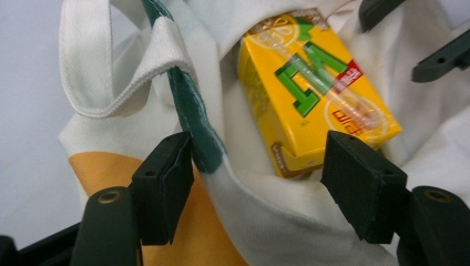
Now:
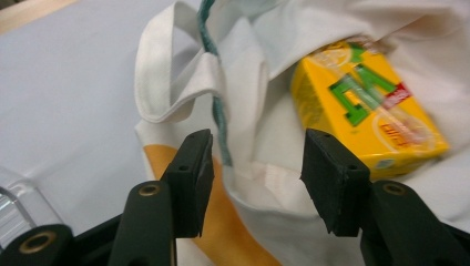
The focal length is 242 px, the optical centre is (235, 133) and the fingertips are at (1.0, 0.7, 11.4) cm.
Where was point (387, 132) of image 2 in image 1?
[339, 119]
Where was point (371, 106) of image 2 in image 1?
[322, 91]
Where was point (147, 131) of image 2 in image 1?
[76, 137]
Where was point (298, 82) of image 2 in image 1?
[244, 67]
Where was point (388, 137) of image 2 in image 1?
[340, 125]
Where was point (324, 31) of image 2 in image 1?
[264, 2]
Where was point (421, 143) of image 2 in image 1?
[374, 128]
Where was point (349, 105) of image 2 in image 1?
[299, 92]
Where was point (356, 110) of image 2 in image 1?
[306, 96]
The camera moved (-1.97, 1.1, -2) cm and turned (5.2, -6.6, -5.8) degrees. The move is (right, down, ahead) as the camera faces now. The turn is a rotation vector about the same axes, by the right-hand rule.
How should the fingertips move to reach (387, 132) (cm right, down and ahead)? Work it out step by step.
In image 1: (339, 119)
Lens distortion: small
With the camera's turn undone = (339, 119) rotated by (-5.2, 6.6, 5.8) degrees = (374, 153)
Disparity in y = 153 - 132 = 21 px
Pixels from centre = 153 - 133 = 20 px
Depth = (focal length × move down - pixels from centre × move ahead) / disparity = (242 × 1.1 - 20 × (-2)) / 21 = (266.2 - (-40)) / 21 = 306.2 / 21 = 14.6 cm
Right of the camera = (x - centre x) × depth / focal length = (387 - 235) × 14.6 / 242 = 9.2 cm
Down from the camera = (y - centre y) × depth / focal length = (132 - 133) × 14.6 / 242 = -0.1 cm
Offset = (right, down, depth) - fingertips = (9.2, -0.1, 14.6) - (1.0, 0.7, 11.4) = (8.2, -0.8, 3.2) cm
Between the fingers? no
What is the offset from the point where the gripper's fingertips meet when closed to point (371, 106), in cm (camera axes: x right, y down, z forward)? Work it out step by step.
In image 1: (322, 91)
Lens distortion: small
With the camera's turn undone = (322, 91) rotated by (-5.2, 6.6, 5.8) degrees = (357, 123)
Disparity in y = 123 - 106 = 17 px
Pixels from centre = 123 - 133 = -10 px
Depth = (focal length × move down - pixels from centre × move ahead) / disparity = (242 × 1.1 - (-10) × (-2)) / 17 = (266.2 - 20) / 17 = 246.2 / 17 = 14.5 cm
Right of the camera ≈ 8.3 cm
Down from the camera ≈ -1.6 cm
Offset = (right, down, depth) - fingertips = (8.3, -1.6, 14.5) - (1.0, 0.7, 11.4) = (7.3, -2.3, 3.1) cm
Between the fingers? no
